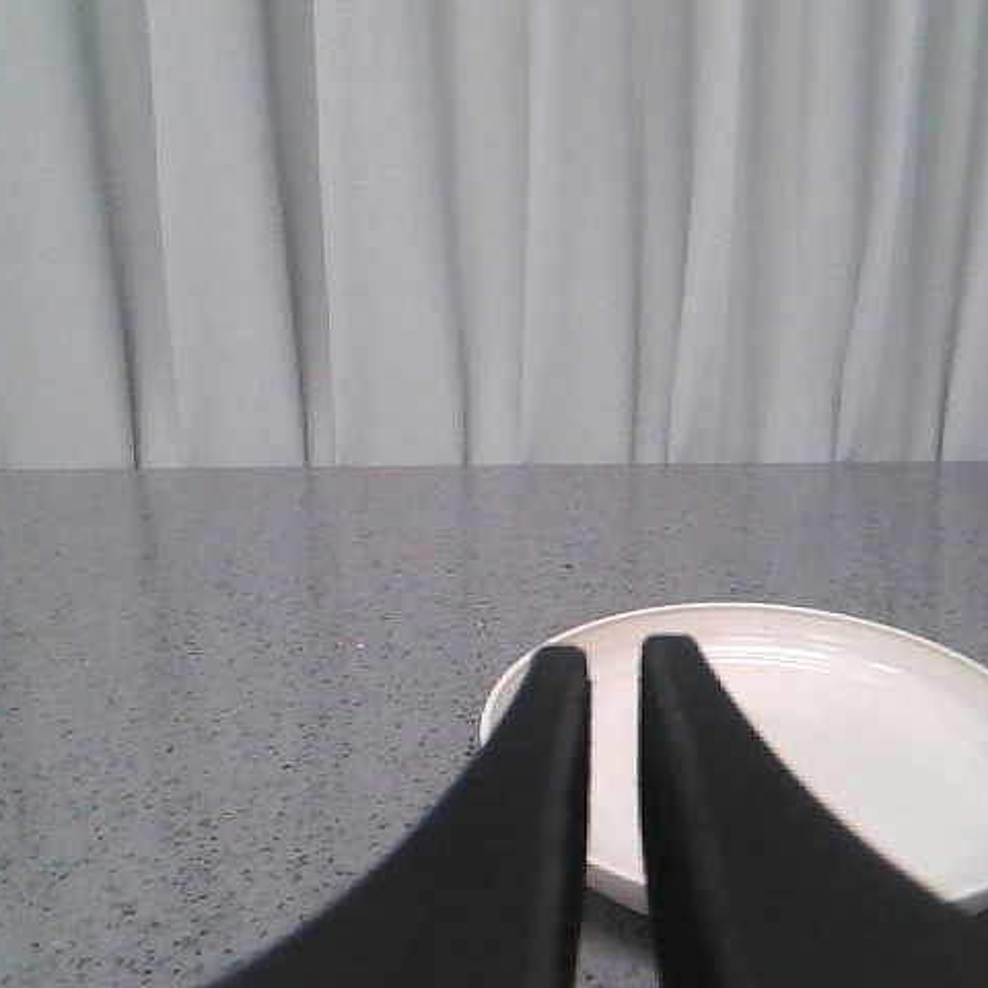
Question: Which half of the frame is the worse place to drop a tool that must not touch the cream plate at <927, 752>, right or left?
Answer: Right

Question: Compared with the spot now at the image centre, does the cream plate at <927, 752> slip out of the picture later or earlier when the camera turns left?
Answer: Earlier

